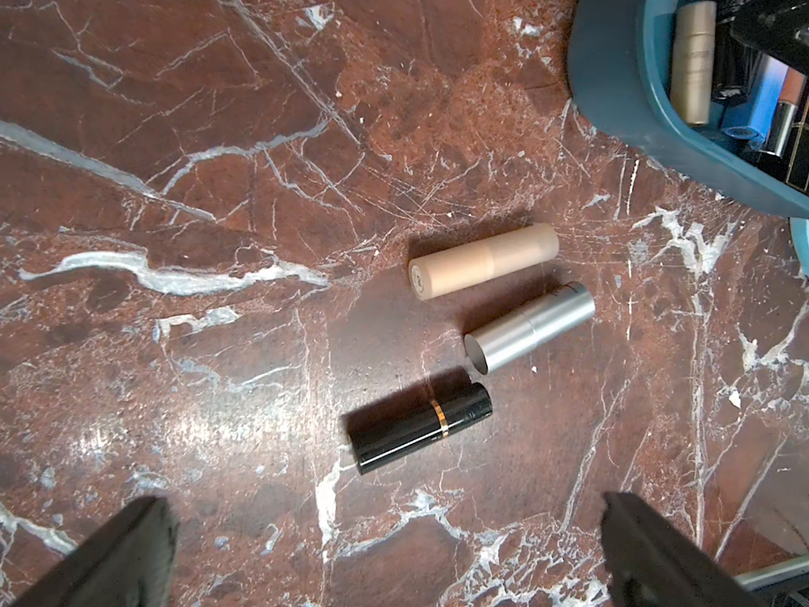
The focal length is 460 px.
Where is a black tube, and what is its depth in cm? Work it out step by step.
Position in the image: (438, 419)
Endpoints: (355, 455), (489, 398)
Apparent size = √((489 − 355)² + (455 − 398)²) = 146 px
Physical size ≈ 7.7 cm
Depth = focal length × physical size ÷ apparent size = 460 × 7.7 ÷ 146 = 24.3 cm
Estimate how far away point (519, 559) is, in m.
0.30
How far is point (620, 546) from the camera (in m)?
0.09
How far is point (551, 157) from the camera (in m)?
0.26
